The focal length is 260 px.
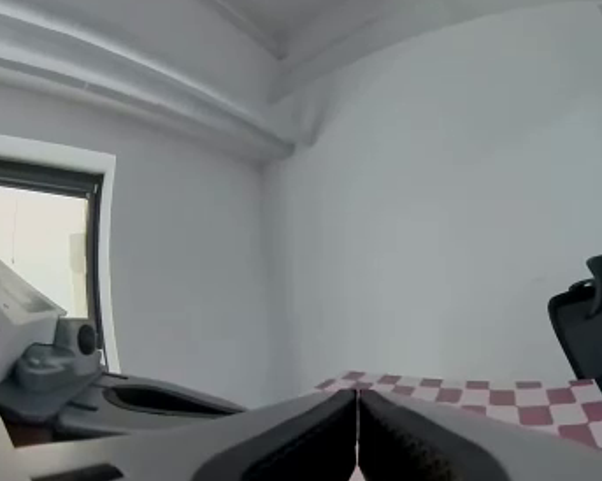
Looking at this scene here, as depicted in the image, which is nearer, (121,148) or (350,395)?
(350,395)

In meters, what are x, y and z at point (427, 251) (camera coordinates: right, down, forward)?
(0.626, 0.053, 1.219)

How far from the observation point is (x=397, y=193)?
1339 mm

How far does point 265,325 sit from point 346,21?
238.3cm

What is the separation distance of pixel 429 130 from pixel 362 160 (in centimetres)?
41.2

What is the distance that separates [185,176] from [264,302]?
96.4 cm

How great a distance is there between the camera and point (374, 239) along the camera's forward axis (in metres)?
1.410

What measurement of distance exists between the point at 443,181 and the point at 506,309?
27.54 inches

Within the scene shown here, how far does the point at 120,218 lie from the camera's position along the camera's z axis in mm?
1234

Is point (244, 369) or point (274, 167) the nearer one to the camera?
point (244, 369)

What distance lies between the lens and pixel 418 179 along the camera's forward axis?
126.7 centimetres

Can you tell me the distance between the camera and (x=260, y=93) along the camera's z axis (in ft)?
6.635

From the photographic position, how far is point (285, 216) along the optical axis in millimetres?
1843

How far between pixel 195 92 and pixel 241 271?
1.074m

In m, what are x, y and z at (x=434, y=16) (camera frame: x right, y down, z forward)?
(0.771, -1.466, 1.285)

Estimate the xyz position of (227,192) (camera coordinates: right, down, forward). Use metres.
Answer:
(-0.487, -0.316, 1.758)

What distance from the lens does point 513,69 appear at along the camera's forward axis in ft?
3.133

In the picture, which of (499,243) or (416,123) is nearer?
(499,243)

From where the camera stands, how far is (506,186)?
988 mm

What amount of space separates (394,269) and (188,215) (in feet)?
3.913

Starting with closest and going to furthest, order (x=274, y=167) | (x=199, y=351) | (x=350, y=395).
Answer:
(x=350, y=395) < (x=199, y=351) < (x=274, y=167)

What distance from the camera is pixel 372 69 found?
4.885 ft

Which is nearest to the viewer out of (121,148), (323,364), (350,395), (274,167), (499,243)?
(350,395)
